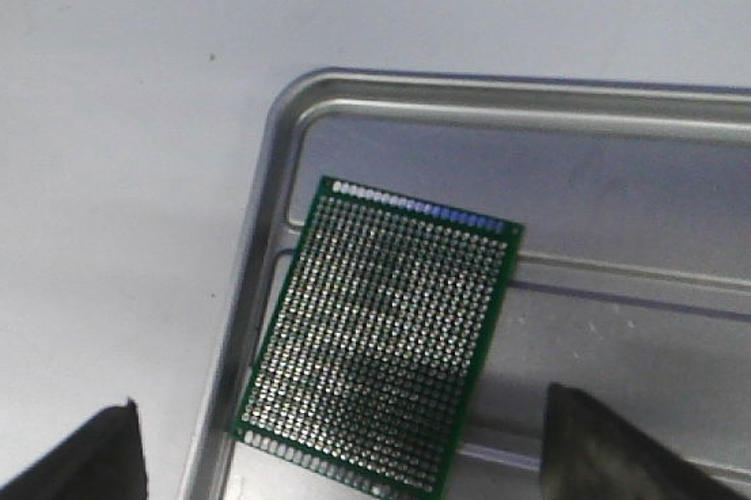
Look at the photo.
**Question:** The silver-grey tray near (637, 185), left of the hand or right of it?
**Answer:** right

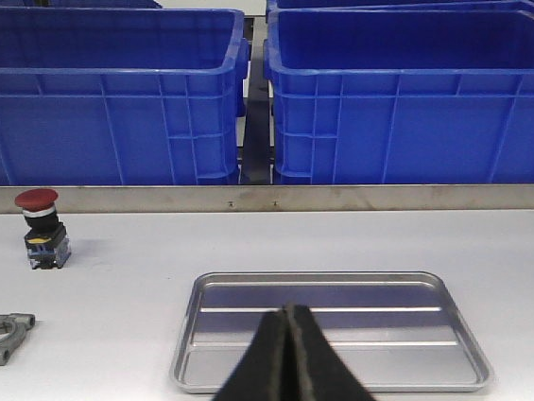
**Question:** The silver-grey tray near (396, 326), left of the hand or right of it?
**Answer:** right

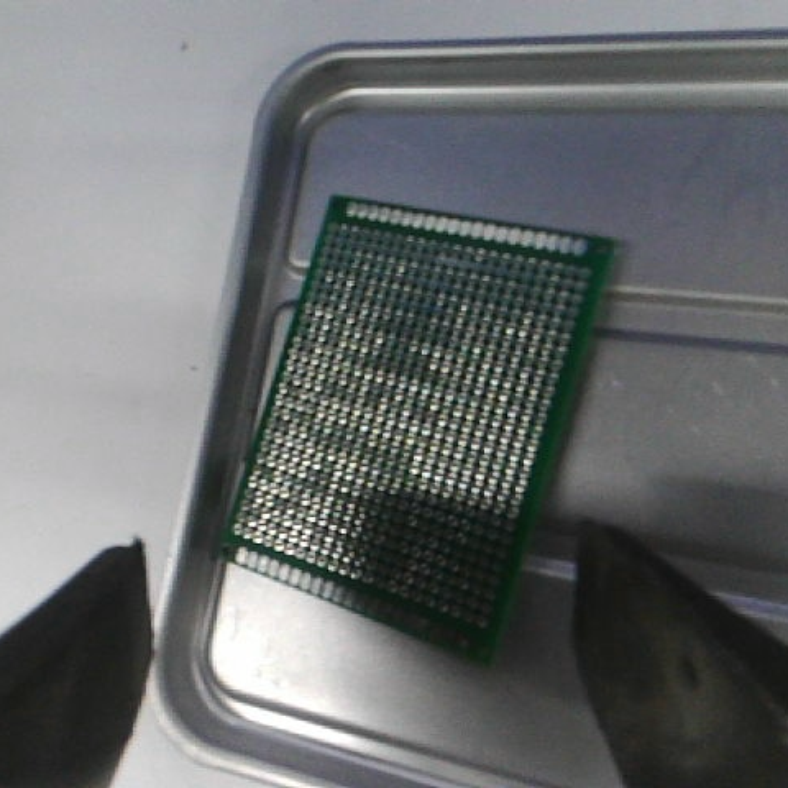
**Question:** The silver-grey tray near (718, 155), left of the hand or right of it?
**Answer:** right

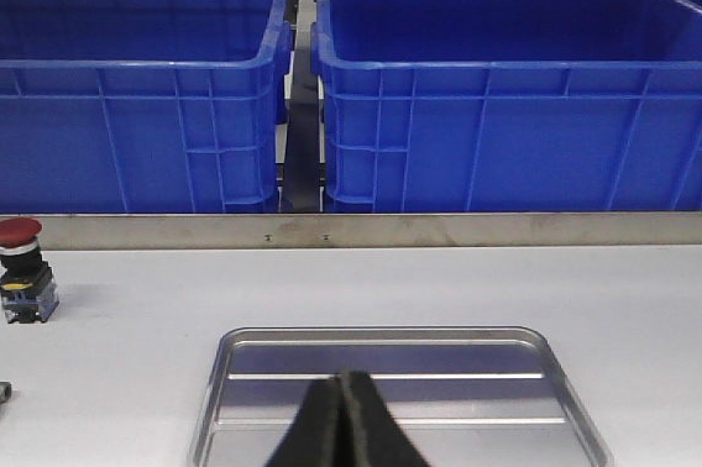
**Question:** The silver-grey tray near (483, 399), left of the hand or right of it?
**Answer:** right

